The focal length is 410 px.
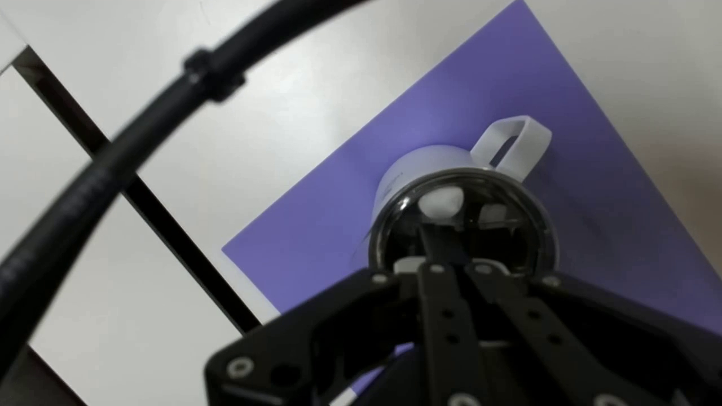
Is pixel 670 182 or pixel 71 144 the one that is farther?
pixel 71 144

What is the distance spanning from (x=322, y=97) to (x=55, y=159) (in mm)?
196

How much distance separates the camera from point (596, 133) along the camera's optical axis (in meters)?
0.261

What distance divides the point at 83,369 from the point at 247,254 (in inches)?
6.99

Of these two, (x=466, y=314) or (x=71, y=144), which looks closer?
(x=466, y=314)

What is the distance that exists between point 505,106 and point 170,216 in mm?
244

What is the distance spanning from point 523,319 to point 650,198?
0.755ft

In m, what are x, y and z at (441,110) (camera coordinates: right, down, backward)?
(0.050, -0.060, -0.265)

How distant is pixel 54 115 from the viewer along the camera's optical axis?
0.933 ft

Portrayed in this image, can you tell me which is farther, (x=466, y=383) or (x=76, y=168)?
(x=76, y=168)

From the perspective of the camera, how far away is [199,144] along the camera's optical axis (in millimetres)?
282

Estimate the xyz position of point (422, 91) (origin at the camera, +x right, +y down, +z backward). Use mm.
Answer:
(38, -72, -263)

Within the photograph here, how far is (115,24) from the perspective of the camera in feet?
0.877

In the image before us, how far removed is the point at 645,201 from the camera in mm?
269

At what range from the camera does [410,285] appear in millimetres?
127

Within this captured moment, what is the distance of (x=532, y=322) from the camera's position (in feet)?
0.310

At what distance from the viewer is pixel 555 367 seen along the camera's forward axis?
79mm
